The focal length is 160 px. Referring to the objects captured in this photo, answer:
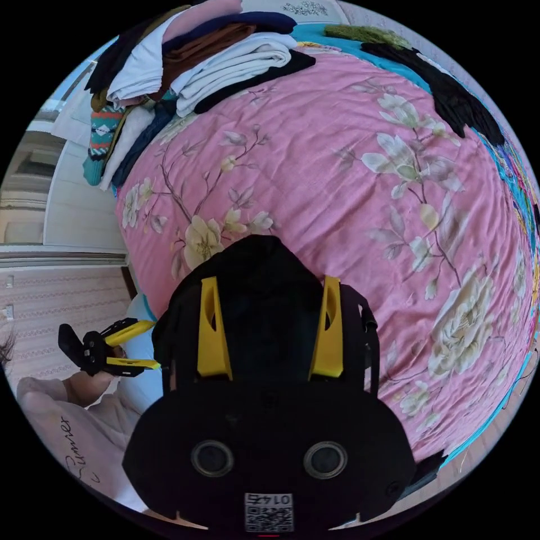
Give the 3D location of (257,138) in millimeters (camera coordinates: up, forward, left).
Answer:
(215, 192, 22)

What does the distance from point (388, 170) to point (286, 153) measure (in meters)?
0.146

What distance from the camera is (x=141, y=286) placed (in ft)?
0.985

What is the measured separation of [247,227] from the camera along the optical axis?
20.1 cm

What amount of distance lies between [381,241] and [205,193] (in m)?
0.260

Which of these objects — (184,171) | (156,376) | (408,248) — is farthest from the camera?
(156,376)

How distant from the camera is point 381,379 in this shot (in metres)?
0.161

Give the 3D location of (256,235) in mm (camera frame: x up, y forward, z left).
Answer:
(51, 197, 19)

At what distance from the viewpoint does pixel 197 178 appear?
0.221 metres

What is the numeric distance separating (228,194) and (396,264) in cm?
24.6

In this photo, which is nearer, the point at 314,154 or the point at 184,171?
the point at 314,154

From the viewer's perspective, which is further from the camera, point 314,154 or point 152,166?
point 152,166

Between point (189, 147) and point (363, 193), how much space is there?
32.8 cm

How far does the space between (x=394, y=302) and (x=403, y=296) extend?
0.014m

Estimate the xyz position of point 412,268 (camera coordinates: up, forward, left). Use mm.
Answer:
(9, 154, -180)

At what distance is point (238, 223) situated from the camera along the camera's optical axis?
203mm

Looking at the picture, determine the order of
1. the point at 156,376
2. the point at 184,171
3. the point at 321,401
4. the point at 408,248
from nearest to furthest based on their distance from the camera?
the point at 321,401 < the point at 408,248 < the point at 184,171 < the point at 156,376

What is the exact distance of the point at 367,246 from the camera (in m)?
0.170

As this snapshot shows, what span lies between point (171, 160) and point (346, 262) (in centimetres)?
38.3

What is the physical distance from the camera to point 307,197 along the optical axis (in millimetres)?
183

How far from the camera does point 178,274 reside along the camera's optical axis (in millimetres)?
244

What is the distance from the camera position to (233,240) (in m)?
0.206

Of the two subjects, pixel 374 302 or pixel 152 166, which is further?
pixel 152 166
